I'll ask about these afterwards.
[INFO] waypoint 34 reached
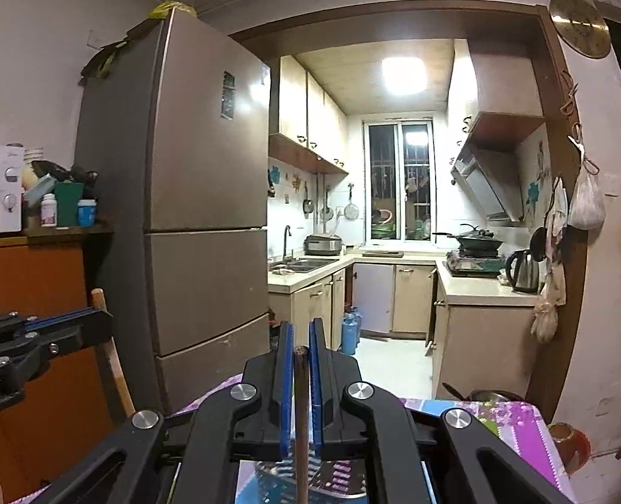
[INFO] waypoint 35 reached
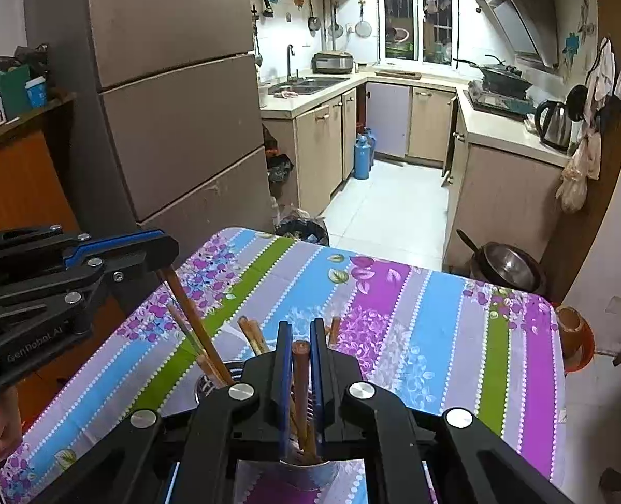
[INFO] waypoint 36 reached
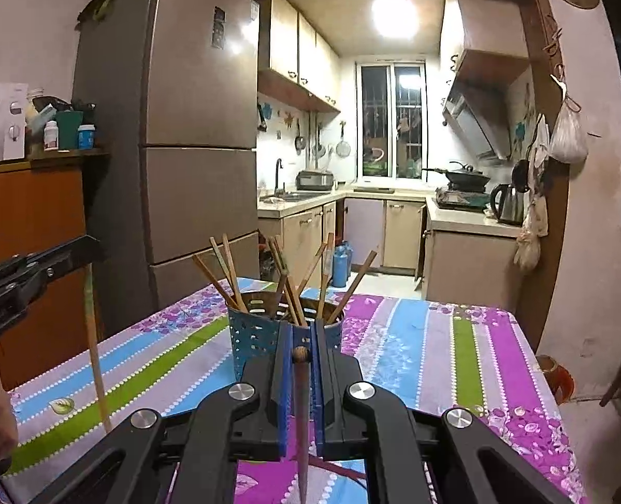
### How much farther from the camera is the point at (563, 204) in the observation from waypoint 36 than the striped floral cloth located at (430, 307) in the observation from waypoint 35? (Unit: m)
0.454 m.

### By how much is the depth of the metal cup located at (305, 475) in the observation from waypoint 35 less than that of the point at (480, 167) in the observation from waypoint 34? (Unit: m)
1.557 m.

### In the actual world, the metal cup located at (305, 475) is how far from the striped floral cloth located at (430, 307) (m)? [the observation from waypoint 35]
0.374 m.

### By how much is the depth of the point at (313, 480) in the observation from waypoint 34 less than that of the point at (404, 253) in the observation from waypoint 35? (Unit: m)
1.500 m.

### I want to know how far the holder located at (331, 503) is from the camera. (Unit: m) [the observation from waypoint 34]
0.251 m.

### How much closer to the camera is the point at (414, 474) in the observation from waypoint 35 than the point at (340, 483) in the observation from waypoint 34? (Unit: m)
0.228 m.

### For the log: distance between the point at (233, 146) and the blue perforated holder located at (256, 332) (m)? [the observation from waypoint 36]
0.930 m.

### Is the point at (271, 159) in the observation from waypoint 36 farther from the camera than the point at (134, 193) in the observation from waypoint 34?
Yes.

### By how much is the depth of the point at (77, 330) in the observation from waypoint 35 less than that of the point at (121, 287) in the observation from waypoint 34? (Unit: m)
0.743 m.

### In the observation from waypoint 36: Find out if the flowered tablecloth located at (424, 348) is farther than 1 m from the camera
No.

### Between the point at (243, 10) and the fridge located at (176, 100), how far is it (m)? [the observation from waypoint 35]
0.402 m.

